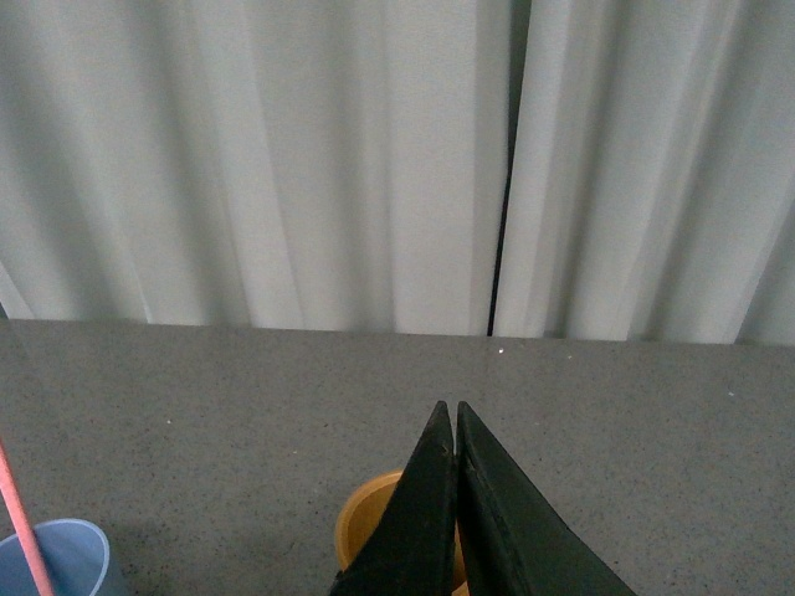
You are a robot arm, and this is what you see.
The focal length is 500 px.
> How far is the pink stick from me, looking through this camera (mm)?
269 mm
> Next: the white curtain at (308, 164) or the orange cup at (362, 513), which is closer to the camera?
the orange cup
